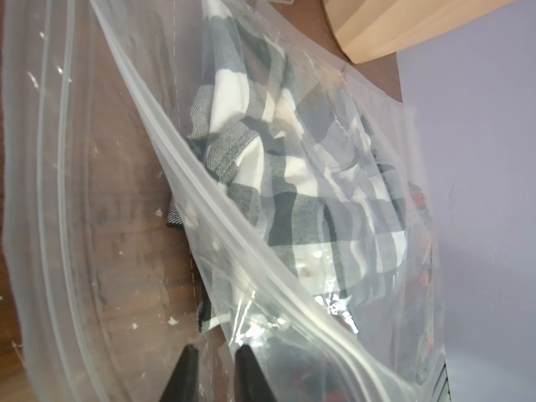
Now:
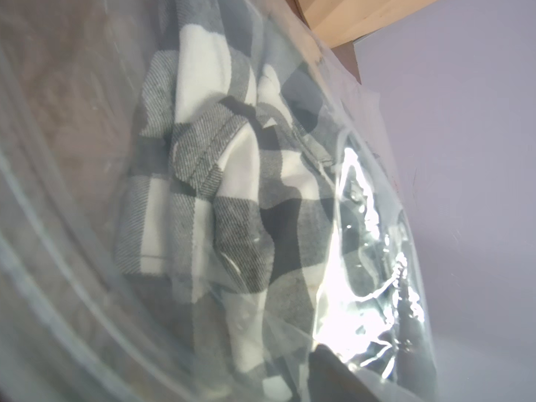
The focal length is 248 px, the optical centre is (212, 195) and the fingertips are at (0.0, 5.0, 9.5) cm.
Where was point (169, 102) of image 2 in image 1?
[207, 118]
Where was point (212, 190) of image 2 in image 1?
[229, 178]
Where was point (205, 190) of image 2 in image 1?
[225, 178]
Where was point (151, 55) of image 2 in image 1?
[197, 88]
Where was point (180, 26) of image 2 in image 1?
[216, 70]
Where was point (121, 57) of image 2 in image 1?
[177, 88]
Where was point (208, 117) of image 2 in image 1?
[232, 130]
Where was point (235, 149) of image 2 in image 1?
[247, 153]
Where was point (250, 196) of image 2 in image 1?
[254, 185]
